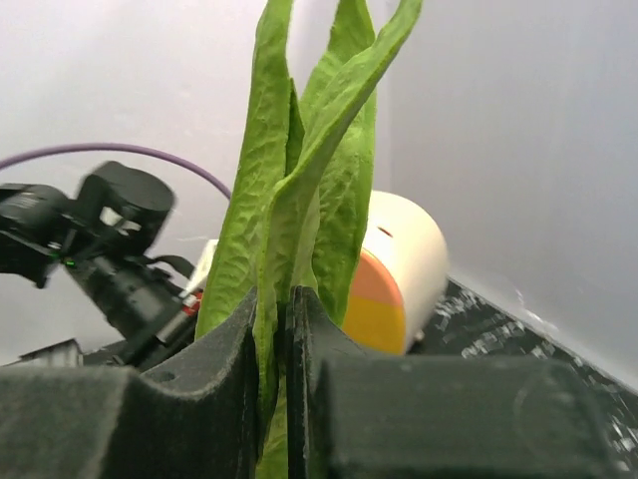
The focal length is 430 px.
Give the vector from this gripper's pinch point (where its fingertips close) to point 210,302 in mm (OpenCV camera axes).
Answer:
(-25, 4, 6)

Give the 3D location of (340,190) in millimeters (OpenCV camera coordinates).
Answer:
(7, -16, 137)

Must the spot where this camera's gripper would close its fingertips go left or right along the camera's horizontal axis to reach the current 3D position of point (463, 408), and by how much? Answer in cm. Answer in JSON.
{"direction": "right", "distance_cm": 2.5}

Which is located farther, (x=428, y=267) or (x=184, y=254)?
(x=184, y=254)

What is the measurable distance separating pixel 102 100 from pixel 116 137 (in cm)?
6.1

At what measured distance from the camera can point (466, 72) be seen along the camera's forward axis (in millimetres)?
751

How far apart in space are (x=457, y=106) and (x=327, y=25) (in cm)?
28.4

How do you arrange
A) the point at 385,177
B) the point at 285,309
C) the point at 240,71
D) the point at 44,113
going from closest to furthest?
the point at 285,309
the point at 44,113
the point at 240,71
the point at 385,177

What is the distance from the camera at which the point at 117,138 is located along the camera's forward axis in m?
0.711

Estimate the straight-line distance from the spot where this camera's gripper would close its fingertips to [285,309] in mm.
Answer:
25

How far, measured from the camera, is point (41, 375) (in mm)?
32

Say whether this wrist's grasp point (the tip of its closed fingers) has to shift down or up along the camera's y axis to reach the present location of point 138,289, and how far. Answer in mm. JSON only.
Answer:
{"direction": "down", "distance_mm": 23}

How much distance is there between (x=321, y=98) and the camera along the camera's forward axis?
130 mm

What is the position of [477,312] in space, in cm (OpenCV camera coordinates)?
(28.4, 13.3, 78.9)

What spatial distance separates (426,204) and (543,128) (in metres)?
0.319

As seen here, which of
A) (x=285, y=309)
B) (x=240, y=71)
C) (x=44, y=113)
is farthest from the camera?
(x=240, y=71)

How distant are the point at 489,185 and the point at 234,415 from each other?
782mm

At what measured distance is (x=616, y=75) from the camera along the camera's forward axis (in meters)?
0.552

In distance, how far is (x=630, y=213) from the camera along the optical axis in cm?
58.0

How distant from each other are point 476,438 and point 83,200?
0.376 meters

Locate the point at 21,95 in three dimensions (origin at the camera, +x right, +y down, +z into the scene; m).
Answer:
(-0.447, -0.217, 0.628)

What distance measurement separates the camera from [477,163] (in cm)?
78.7

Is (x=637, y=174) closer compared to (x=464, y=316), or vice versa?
(x=637, y=174)

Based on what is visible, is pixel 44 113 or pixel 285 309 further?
pixel 44 113

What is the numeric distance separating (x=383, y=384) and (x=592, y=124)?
686 millimetres

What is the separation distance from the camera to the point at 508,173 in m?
0.734

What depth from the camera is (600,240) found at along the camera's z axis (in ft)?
2.052
